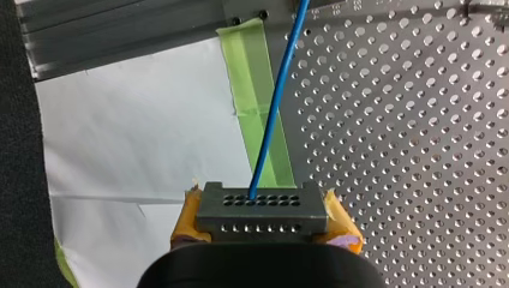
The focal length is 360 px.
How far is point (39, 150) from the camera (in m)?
0.52
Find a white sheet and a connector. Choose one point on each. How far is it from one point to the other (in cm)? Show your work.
White sheet: at (131, 131), depth ≈ 47.3 cm
Connector: at (261, 210), depth ≈ 11.4 cm
Difference in the image plane ≈ 17.1 cm
Depth difference = 47.3 − 11.4 = 35.9 cm
Distance = √(difference in the image plane² + depth difference²) = √(17.1² + 35.9²) = 39.8 cm
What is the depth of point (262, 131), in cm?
41.8
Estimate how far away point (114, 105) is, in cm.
46.4
